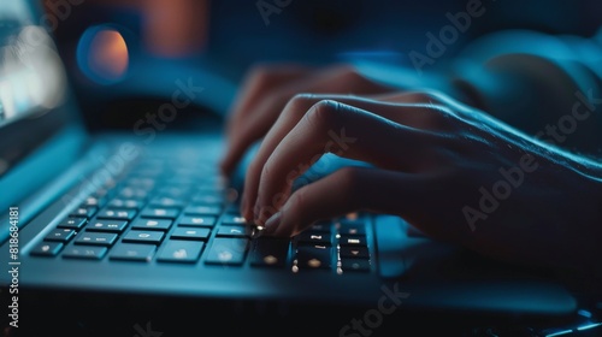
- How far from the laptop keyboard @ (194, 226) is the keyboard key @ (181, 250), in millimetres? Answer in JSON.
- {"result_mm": 29}
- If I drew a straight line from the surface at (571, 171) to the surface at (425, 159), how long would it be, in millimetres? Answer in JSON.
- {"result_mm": 69}
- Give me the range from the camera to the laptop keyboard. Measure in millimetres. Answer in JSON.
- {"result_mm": 402}
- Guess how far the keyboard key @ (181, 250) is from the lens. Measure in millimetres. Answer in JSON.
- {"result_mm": 375}
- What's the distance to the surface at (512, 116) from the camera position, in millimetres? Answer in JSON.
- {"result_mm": 500}
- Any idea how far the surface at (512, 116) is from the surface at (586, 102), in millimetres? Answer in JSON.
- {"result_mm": 51}
